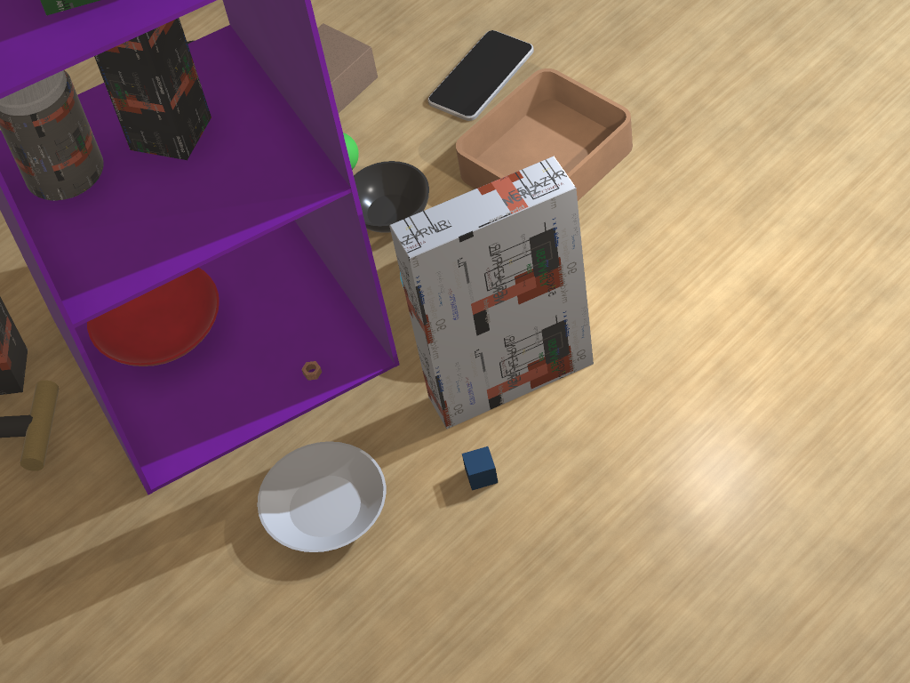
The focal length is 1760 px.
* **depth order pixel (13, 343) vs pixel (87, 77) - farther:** Pixel (87, 77)
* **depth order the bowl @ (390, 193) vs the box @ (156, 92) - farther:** The bowl
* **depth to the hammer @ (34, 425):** 2.03 m
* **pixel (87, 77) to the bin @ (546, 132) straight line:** 0.65 m
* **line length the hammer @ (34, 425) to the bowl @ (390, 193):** 0.53 m
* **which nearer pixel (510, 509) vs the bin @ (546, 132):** Pixel (510, 509)
